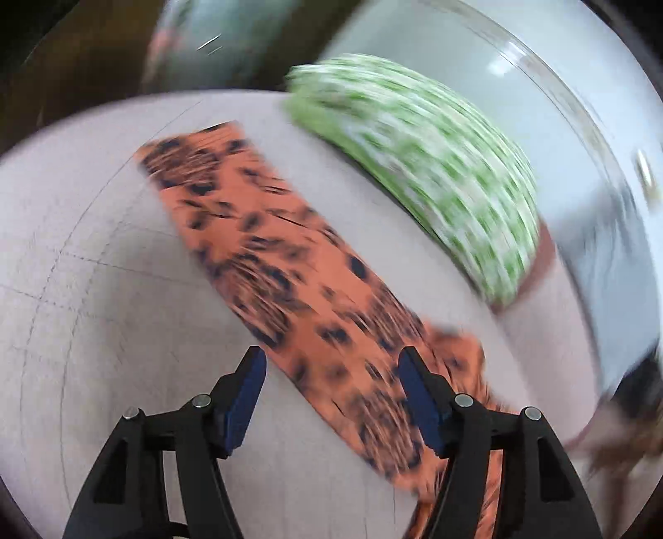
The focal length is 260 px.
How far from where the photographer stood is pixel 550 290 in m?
0.394

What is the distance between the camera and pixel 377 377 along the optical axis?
0.183 meters

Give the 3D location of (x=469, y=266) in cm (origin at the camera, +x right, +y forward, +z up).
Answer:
(22.0, 36.5, 2.8)

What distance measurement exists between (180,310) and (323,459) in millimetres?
126

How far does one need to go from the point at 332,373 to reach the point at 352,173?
262mm

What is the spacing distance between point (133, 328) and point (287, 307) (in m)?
0.101

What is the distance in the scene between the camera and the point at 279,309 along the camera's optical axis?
16.3 centimetres

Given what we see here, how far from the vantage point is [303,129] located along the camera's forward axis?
30.6 centimetres

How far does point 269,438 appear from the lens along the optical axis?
0.399ft

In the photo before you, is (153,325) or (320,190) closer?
(153,325)

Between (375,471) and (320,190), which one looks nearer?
(375,471)

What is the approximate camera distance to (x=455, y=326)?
0.293 meters

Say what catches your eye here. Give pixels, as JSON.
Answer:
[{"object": "cushion", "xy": [103, 299]}]

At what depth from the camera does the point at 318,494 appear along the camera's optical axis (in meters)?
0.116

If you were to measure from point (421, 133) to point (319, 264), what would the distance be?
22.1cm

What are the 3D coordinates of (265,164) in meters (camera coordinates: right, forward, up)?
(-0.067, 0.225, 0.119)

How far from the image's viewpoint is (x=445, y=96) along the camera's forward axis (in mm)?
255

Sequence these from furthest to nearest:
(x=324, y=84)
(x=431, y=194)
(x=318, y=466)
(x=431, y=194), (x=324, y=84), (x=318, y=466)
